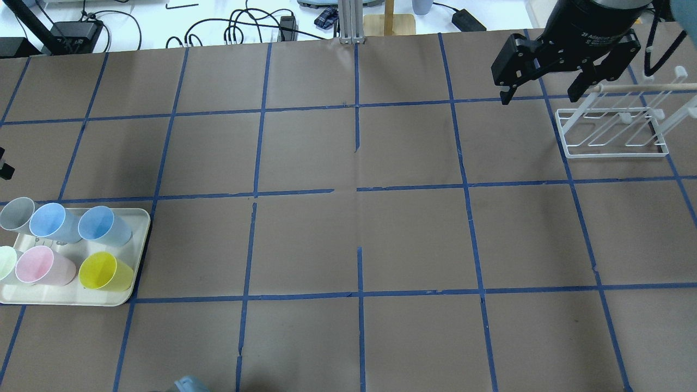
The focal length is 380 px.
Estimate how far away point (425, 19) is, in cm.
120.0
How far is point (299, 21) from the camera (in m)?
1.226
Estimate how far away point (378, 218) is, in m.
0.851
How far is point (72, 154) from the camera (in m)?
0.975
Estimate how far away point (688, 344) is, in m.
0.718
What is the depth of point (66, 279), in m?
0.815
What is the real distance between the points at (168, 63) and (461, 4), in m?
0.916
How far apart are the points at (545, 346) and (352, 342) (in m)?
0.370
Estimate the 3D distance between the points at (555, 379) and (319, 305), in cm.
46.4
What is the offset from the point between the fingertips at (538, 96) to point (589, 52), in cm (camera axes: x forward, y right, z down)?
-12.5, -0.9, -1.3
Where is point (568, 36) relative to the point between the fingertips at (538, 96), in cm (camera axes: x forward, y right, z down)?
-12.9, -3.3, -2.8
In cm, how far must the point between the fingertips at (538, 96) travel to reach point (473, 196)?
37.3
